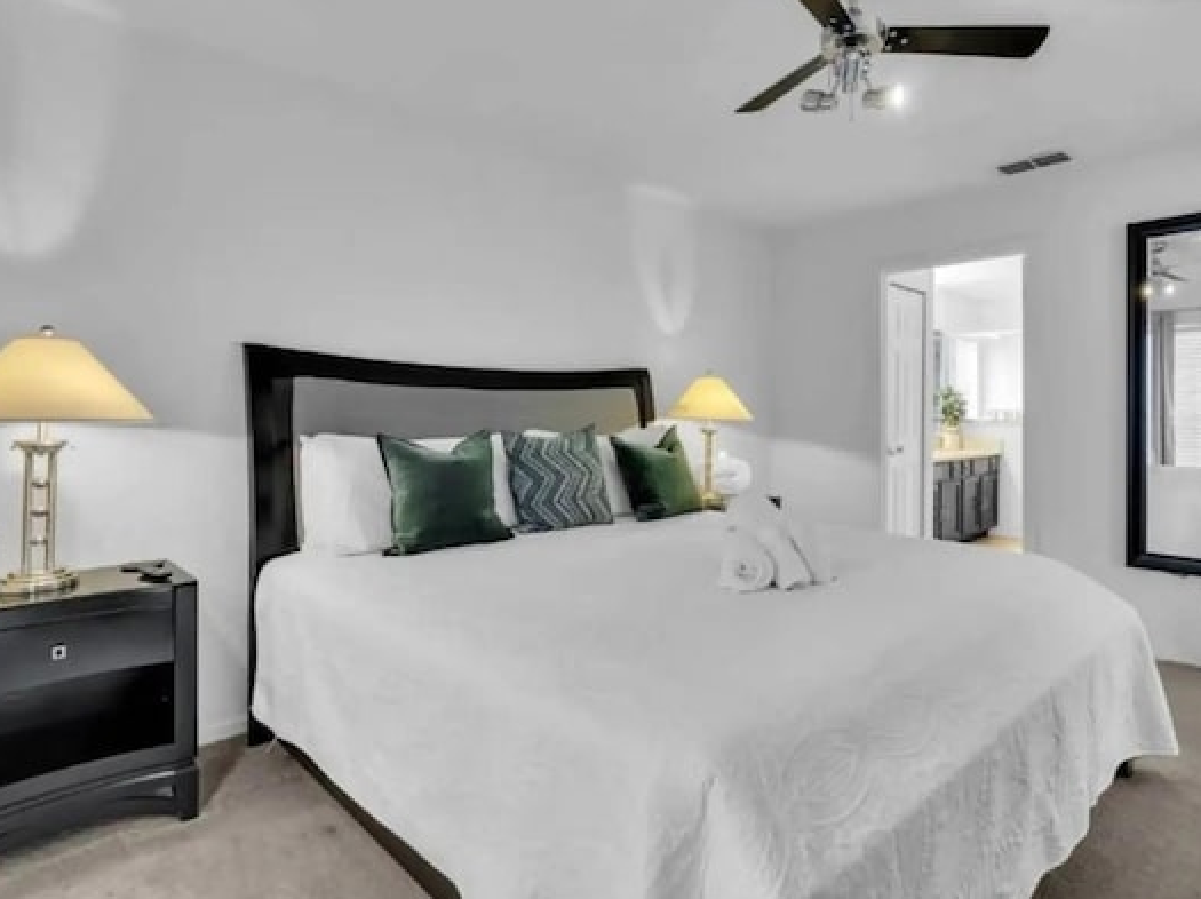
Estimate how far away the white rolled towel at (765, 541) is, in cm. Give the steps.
Opposite edges: (758, 492), (758, 589)
Real size ~ 27.9 cm
Size in pixels = 589 - 492 = 97 px
Focal length ~ 750 px
Distance = focal length * real size / size in pixels = 750 * 27.9 / 97 = 215.7 cm
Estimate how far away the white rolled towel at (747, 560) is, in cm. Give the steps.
Opposite edges: (743, 530), (743, 592)
Real size ~ 17.3 cm
Size in pixels = 592 - 530 = 62 px
Distance = focal length * real size / size in pixels = 750 * 17.3 / 62 = 209.3 cm
